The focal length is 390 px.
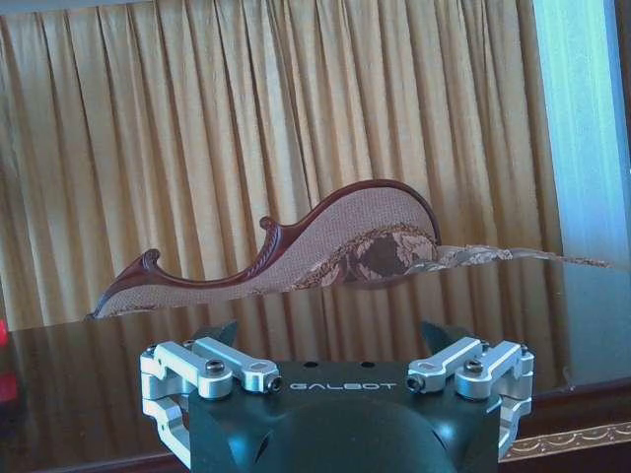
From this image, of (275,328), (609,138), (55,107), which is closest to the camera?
(275,328)

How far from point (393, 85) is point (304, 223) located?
3.780ft

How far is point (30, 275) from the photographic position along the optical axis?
2.246 meters

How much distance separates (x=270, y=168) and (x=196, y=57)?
79.1 centimetres

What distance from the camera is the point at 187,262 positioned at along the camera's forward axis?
7.572ft

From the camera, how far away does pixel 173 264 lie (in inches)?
90.63

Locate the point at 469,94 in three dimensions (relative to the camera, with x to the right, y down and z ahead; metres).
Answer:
(0.966, -0.883, 2.341)

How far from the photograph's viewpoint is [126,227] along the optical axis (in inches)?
90.28

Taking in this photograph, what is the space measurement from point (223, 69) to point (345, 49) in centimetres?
74.8

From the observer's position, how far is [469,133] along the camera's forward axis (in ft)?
7.747

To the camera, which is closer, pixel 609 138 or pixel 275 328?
pixel 275 328

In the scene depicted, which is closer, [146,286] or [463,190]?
[146,286]

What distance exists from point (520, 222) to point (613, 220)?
749mm

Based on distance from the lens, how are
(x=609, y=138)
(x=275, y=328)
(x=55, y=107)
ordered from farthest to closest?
(x=55, y=107)
(x=609, y=138)
(x=275, y=328)

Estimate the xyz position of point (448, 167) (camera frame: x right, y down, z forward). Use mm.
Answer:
(847, -444, 2385)

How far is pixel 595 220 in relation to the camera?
1.766 m

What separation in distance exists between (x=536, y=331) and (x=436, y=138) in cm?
221.3

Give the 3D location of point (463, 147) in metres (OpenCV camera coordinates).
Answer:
(0.947, -0.568, 2.387)

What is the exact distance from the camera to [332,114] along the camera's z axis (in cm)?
237.2

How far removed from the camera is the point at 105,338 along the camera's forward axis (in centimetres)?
50.6

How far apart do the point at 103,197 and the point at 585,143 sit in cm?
255.4

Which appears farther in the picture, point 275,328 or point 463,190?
point 463,190

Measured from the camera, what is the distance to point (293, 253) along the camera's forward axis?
1794 millimetres
